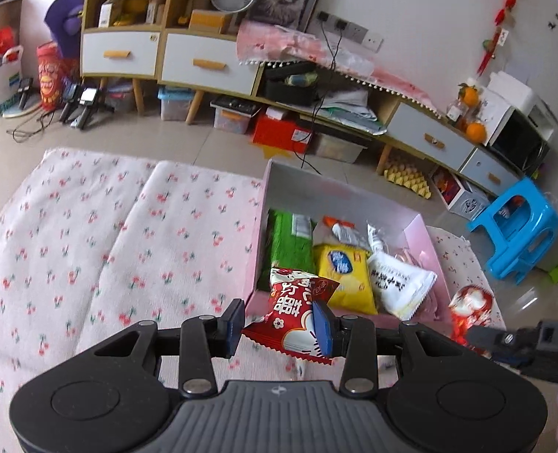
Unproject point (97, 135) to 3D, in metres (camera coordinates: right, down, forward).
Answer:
(-0.711, -0.368, 0.865)

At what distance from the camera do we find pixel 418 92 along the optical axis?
0.93 metres

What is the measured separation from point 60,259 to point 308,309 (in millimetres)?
251

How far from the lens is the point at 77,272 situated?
21.3 cm

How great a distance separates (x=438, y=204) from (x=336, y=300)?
50.63 inches

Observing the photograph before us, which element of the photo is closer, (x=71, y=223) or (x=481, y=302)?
(x=481, y=302)

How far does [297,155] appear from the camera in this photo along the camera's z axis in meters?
1.10

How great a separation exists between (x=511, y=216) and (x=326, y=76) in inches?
50.88

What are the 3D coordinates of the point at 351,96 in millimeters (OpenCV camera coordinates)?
(283, -517, 973)

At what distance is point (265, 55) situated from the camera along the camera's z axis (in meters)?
0.82

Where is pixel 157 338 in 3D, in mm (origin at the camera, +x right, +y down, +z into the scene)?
(-44, 40, 86)

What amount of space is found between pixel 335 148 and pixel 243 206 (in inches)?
35.22

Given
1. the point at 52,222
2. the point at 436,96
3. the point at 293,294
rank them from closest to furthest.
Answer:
the point at 293,294 → the point at 52,222 → the point at 436,96

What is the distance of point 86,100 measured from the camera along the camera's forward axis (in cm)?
81.6

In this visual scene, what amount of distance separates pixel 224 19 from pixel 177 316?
0.96 meters

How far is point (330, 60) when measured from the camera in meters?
0.84

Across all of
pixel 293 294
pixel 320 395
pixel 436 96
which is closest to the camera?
pixel 320 395

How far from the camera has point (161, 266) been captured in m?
0.25

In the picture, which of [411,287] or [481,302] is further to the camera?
[411,287]

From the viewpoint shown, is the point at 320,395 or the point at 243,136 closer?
the point at 320,395

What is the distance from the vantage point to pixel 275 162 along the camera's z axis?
34.5cm

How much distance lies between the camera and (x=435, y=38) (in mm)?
909

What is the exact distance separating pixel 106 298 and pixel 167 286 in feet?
0.20
